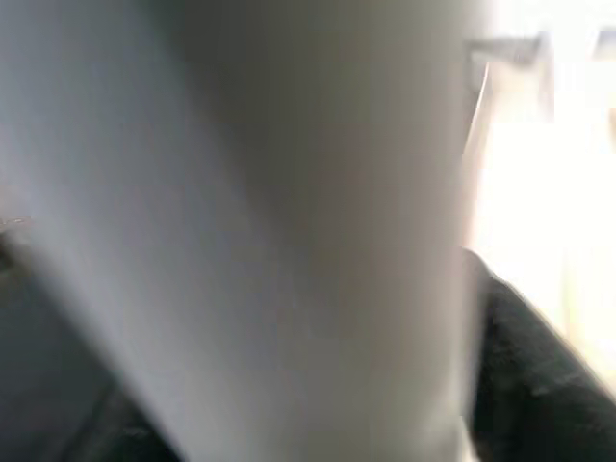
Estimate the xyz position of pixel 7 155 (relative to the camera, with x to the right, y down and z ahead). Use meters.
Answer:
(-0.057, -0.014, 0.073)

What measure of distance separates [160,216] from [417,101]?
33mm

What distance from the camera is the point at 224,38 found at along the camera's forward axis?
0.038 m

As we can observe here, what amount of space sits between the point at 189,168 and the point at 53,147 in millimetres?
34

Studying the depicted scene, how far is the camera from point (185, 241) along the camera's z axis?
0.047 m

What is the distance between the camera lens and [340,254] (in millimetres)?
53

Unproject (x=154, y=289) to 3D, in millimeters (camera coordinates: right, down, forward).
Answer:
(-20, 8, 51)

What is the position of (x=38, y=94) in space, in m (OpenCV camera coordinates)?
(-0.043, -0.021, 0.061)

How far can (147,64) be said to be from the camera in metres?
0.041

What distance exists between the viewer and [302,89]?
41 mm

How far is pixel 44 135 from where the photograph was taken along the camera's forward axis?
6.4 centimetres

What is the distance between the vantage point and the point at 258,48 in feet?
0.126

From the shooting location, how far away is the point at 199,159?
44 mm

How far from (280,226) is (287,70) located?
0.018 m

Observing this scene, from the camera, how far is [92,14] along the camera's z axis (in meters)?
0.042

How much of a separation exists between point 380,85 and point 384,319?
3.1cm

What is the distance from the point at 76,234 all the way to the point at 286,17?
52 millimetres
